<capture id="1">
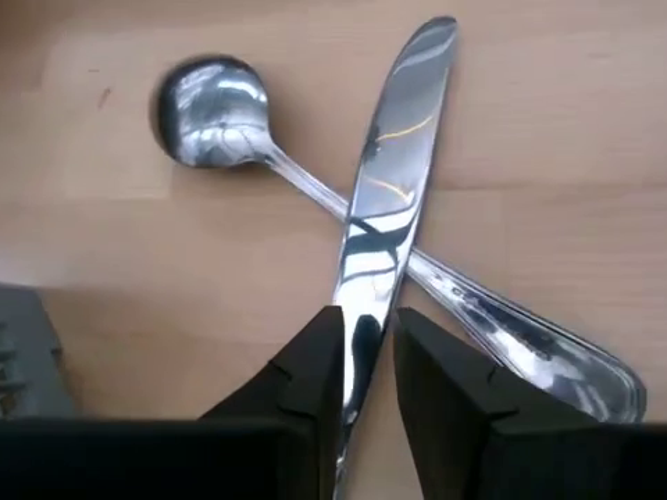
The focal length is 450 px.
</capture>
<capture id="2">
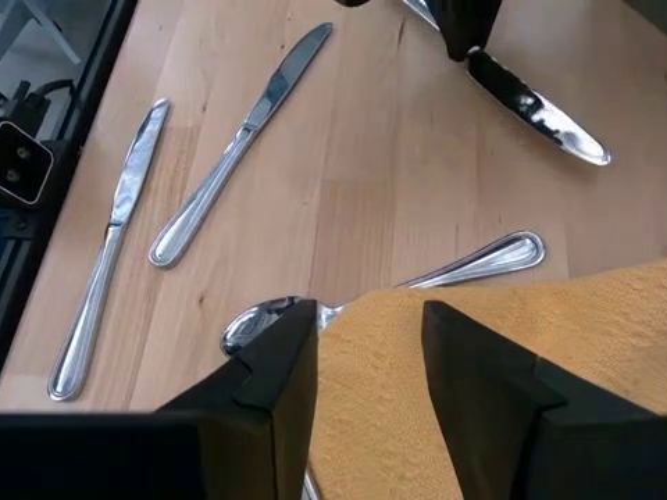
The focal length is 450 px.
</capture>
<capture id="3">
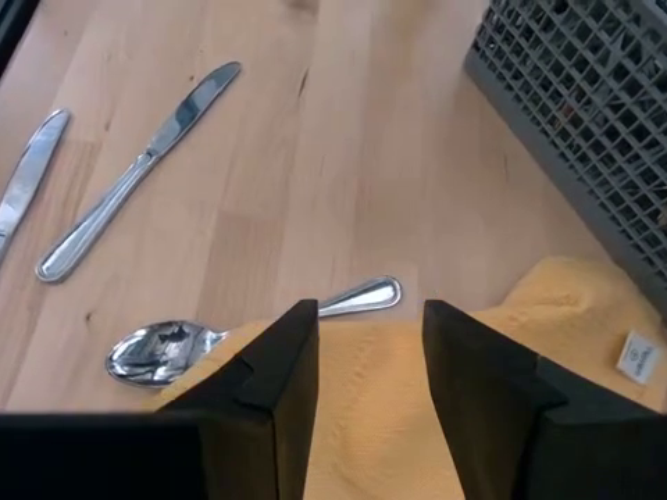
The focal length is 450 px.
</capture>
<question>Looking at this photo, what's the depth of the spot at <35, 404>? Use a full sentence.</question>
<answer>The spot at <35, 404> lies at roughly 25.1 cm from the camera.</answer>
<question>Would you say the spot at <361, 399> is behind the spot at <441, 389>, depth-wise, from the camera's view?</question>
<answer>Yes.</answer>
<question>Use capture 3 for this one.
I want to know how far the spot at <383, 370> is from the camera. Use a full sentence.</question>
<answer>Looking through the camera, the spot at <383, 370> is about 26.0 cm away.</answer>
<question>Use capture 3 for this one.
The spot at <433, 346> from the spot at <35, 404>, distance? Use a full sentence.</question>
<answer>The estimated distance from the spot at <35, 404> to the spot at <433, 346> is 25.4 cm.</answer>
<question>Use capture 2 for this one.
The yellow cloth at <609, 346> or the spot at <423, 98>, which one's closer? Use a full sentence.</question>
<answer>Looking at the spot at <423, 98> and the yellow cloth at <609, 346>, what sits nearer the lens is the yellow cloth at <609, 346>.</answer>
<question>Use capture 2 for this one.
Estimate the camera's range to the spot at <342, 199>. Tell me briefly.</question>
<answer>The scene depth at the spot at <342, 199> is 27.9 cm.</answer>
